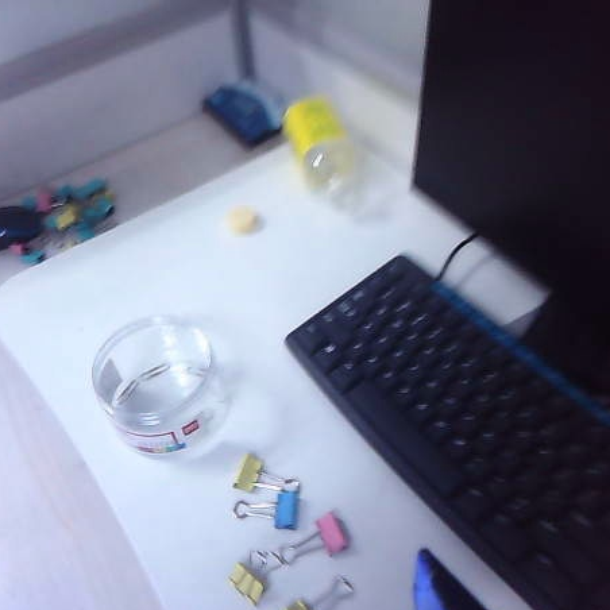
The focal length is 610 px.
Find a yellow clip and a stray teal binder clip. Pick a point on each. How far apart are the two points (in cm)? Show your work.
Yellow clip: at (243, 580), depth ≈ 43.2 cm
Stray teal binder clip: at (282, 512), depth ≈ 45.6 cm
Gap in the image plane ≈ 4.9 cm
Depth gap = 45.6 − 43.2 = 2.4 cm
Distance = √(gap in the image plane² + depth gap²) = √(4.9² + 2.4²) = 5.5 cm
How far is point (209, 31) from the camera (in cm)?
84.7
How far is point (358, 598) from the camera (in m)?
0.42
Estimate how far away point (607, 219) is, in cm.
37.3
